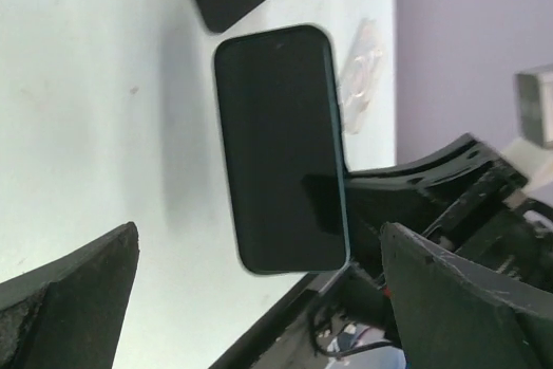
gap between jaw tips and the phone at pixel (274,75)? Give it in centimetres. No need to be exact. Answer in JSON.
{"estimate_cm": 12}
